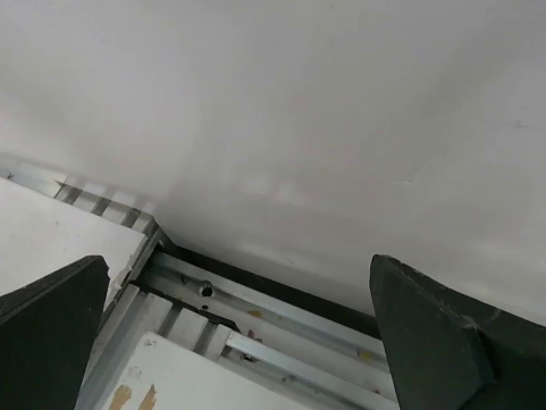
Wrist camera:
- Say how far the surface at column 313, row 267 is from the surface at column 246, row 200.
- 7.4 centimeters.
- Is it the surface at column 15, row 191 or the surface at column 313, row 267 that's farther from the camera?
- The surface at column 15, row 191.
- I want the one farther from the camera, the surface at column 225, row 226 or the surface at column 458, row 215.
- The surface at column 225, row 226.
